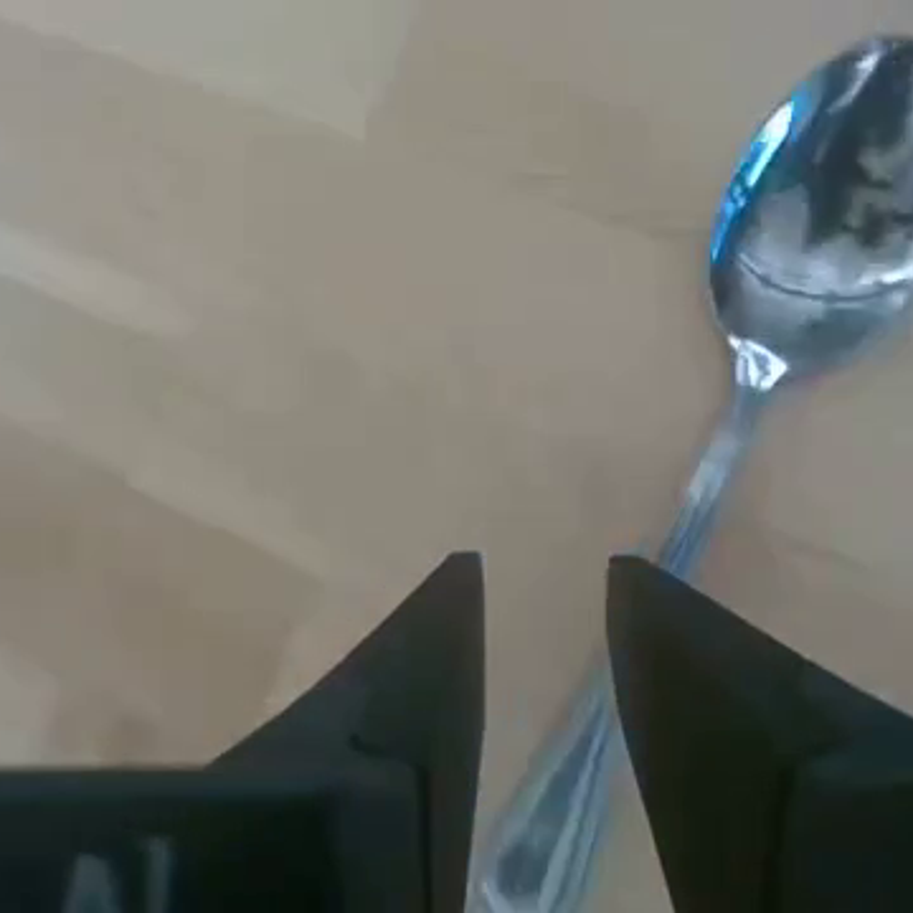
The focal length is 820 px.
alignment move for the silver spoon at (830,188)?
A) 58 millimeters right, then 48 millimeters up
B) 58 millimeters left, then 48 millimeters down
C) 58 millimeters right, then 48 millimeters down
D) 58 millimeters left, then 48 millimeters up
A
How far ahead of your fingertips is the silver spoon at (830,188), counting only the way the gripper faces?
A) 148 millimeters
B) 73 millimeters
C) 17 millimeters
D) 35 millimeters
B
